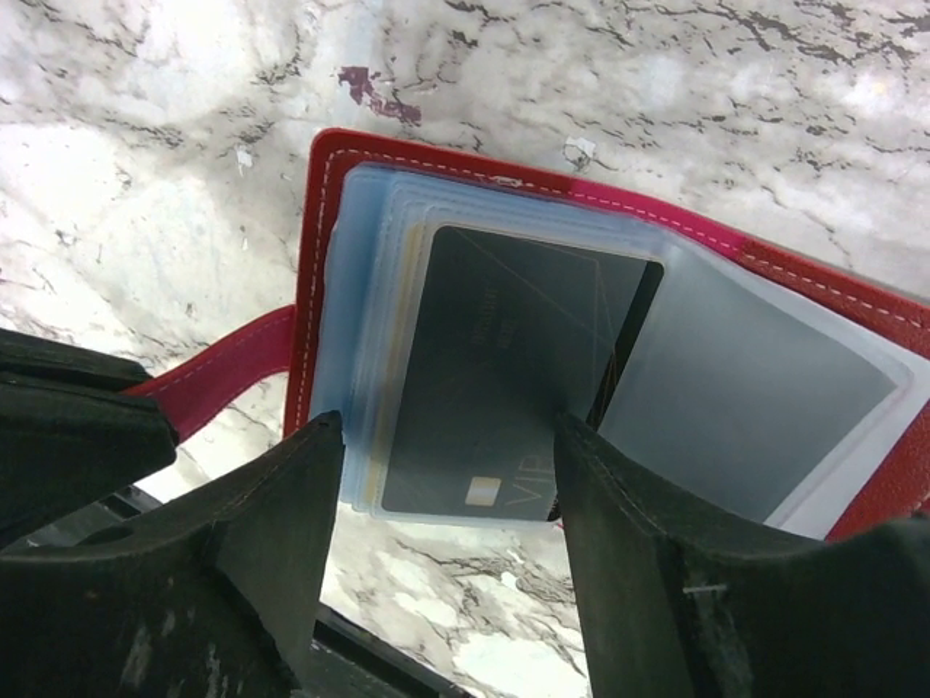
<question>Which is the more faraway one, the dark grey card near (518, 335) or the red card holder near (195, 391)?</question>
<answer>the dark grey card</answer>
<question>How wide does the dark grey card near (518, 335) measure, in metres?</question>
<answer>0.049 m</answer>
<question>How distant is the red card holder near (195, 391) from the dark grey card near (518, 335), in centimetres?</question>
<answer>7.2 cm</answer>
